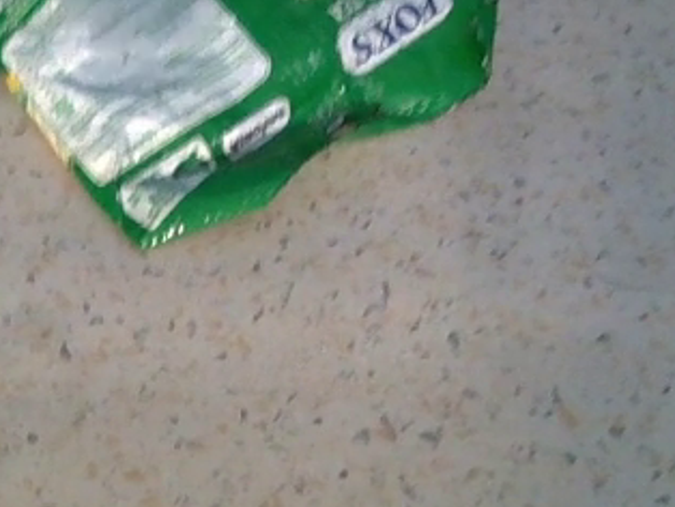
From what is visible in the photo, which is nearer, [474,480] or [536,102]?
[474,480]

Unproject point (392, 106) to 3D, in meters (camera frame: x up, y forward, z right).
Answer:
(0.042, 0.238, 0.015)

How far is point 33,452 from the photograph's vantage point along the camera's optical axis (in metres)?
0.174

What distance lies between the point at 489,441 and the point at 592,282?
0.054 metres

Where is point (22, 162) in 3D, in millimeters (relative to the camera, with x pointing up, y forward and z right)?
(25, 221, -86)

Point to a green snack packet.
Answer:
(190, 24)

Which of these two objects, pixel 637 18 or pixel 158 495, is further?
pixel 637 18

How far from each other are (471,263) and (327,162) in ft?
0.159

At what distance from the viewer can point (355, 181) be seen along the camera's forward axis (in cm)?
22.9

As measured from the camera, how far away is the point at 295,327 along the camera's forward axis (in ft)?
0.655

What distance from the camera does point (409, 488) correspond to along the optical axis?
17.9 cm

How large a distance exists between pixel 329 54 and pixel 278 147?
3.1 centimetres

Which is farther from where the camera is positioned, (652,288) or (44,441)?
(652,288)

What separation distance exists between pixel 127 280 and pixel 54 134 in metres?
0.047

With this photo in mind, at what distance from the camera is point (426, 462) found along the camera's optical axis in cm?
18.3

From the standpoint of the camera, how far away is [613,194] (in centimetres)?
23.6

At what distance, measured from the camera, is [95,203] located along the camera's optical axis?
0.210 meters

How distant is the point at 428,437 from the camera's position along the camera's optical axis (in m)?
0.187
